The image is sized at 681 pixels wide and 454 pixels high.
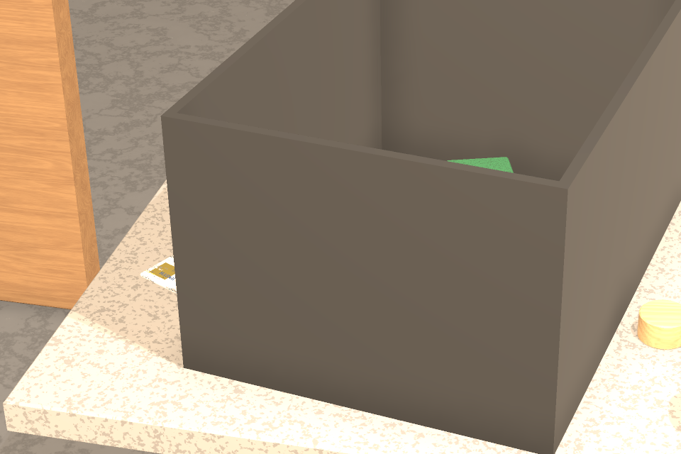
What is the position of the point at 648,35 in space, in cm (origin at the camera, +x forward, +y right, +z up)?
(138.0, 26.7, 16.7)

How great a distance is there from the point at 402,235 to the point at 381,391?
0.456ft

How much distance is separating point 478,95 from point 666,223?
212 mm

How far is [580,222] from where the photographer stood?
1.080 metres

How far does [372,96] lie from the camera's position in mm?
1499

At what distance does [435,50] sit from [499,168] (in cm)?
12.8

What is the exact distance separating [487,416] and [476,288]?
4.24 inches

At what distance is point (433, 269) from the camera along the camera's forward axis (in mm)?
1102

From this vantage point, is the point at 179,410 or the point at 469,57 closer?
the point at 179,410

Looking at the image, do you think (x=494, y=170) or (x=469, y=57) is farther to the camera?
(x=469, y=57)

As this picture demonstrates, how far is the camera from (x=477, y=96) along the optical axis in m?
1.477

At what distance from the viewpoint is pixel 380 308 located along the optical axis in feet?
3.731

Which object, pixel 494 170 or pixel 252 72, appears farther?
pixel 252 72

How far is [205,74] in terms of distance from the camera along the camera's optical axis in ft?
10.827

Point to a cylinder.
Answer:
(660, 324)

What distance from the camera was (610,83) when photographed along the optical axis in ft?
4.647

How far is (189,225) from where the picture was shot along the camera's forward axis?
1.172 m

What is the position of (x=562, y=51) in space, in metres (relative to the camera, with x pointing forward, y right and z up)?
(1.420, 0.199, 0.157)
